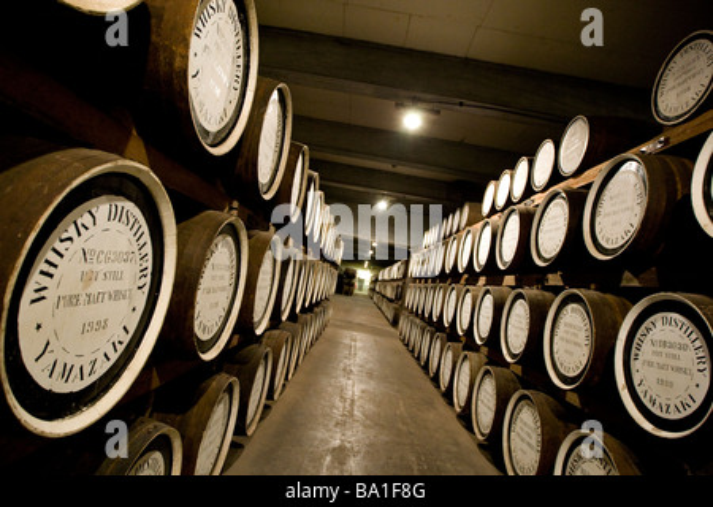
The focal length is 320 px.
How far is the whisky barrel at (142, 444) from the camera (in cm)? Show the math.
Endpoints: (98, 468), (182, 468)
True size ≈ 31.1 cm
Size in the image = 182 - 98 = 84 px
Distance from the camera = focal length × true size / size in the image = 320 × 31.1 / 84 = 118.5 cm
